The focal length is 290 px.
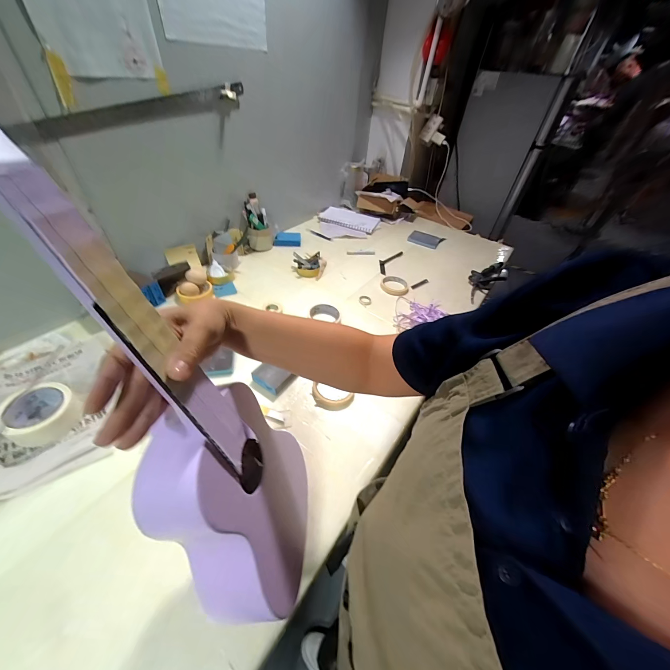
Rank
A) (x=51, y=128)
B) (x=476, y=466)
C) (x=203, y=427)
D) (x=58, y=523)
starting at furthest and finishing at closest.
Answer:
(x=51, y=128) > (x=58, y=523) > (x=203, y=427) > (x=476, y=466)

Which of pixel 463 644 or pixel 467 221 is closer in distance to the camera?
pixel 463 644

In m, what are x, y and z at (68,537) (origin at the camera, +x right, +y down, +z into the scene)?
(-0.382, 0.290, 0.411)

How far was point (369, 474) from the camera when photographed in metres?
0.520

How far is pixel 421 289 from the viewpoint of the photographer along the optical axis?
0.931 metres

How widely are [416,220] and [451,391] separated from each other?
1.239m

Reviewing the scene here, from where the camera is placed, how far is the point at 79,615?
35.9cm

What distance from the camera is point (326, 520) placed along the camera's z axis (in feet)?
1.521

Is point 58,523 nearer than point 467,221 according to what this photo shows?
Yes

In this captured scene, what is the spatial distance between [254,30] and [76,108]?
18.42 inches

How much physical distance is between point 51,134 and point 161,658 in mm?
864

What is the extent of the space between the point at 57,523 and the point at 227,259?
0.728 m

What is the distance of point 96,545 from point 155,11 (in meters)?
0.975

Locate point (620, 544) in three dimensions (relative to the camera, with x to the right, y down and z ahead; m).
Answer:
(0.115, 0.084, 0.115)

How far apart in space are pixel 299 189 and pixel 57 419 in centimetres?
112.7

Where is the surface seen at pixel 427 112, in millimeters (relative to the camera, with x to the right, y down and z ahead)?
(356, -862, 1106)

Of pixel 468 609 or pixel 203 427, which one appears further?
pixel 203 427

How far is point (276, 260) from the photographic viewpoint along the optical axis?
39.76 inches

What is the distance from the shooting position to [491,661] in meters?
0.119

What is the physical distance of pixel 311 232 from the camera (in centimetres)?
114.4

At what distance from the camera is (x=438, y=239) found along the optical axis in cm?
116.7

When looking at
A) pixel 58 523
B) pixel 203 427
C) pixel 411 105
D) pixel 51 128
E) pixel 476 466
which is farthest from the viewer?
pixel 411 105

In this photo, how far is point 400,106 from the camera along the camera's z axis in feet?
3.595
